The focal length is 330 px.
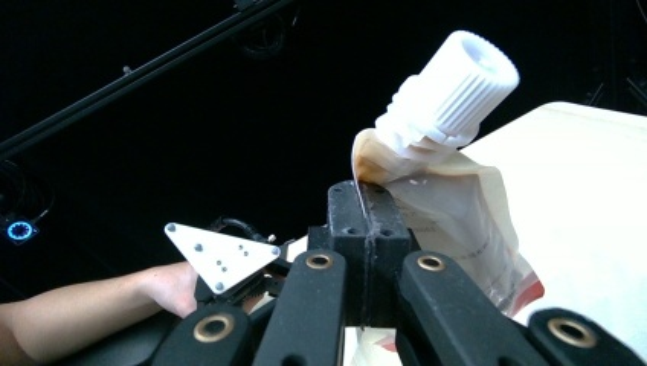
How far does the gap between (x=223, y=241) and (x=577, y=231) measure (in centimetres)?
34.3

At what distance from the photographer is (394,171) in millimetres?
115

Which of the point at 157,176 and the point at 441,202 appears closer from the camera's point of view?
the point at 441,202

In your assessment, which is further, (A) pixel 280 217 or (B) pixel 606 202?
(A) pixel 280 217

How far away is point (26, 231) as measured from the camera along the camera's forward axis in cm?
100.4

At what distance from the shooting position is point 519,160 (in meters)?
0.46

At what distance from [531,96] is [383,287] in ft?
4.41

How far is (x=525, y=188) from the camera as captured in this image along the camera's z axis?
41.1cm

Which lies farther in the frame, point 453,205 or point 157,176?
point 157,176

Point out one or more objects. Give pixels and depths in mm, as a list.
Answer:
- spouted pouch [450,199]: 128 mm
- white screw cap [450,87]: 86 mm

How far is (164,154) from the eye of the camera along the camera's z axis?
1.01 meters

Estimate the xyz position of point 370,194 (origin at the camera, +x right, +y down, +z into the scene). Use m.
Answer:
(0.016, 0.004, 0.111)

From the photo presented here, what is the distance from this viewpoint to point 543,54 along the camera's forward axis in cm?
111.3

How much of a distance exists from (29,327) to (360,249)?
1.616ft

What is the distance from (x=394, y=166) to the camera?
11.1cm

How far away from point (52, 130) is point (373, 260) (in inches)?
43.50

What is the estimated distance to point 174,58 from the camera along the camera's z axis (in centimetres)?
87.2

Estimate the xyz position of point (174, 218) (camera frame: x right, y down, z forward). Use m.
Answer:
(-0.499, 0.122, 1.114)
